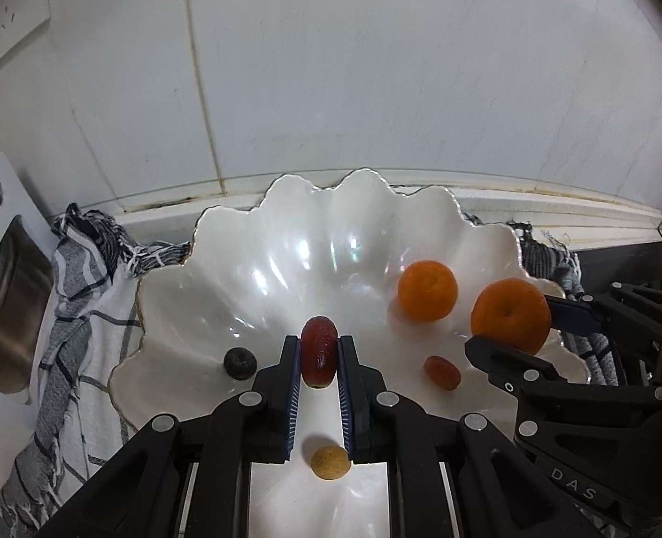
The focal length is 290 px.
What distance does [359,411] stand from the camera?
0.075 metres

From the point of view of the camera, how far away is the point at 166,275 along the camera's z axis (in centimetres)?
15.2

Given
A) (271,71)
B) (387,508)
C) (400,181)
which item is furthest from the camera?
(400,181)

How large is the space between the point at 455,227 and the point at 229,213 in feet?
0.556

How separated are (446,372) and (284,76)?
22.6 centimetres

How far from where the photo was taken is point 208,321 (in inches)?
6.69

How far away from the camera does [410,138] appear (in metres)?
0.214

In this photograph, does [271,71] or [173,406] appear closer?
[173,406]

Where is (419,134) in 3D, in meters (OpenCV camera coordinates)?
(0.074, -0.110, 0.212)

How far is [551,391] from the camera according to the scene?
0.249ft

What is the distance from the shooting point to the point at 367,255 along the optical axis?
22.8 cm

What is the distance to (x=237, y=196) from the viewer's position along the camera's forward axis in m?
0.234

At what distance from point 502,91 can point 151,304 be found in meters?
0.301

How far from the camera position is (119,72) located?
12.1 centimetres

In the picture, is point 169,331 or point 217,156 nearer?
point 169,331

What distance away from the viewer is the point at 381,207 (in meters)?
0.222

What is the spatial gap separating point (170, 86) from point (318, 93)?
104mm

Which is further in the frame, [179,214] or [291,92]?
[179,214]

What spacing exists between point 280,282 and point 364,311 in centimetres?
6.6

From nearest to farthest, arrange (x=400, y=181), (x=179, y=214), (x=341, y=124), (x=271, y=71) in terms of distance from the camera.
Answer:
(x=271, y=71) < (x=341, y=124) < (x=179, y=214) < (x=400, y=181)

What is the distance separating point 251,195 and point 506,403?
0.849 feet

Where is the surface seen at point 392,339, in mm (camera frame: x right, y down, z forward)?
(45, 51, 202)

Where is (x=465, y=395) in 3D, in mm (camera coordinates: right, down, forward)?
(95, 88, 174)
